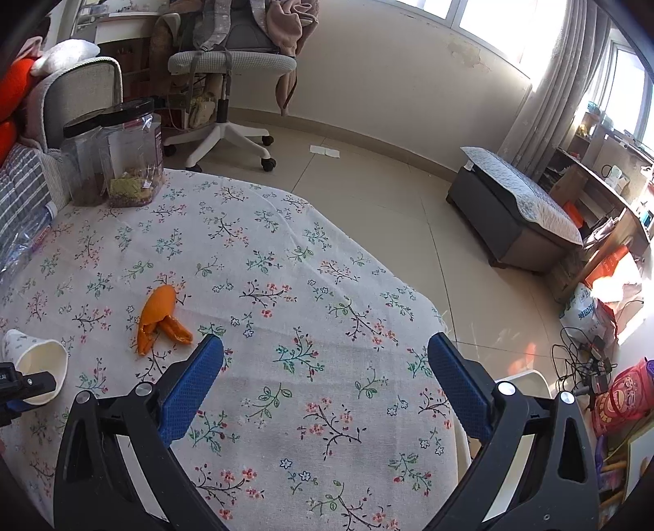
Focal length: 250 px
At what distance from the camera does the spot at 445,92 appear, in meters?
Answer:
1.206m
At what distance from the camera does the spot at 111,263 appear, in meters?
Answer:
0.233m
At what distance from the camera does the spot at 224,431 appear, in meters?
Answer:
0.160m
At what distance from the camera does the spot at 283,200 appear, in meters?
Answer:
0.404m
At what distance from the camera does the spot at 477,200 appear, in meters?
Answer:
1.052m
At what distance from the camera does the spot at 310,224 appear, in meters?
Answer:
0.391m
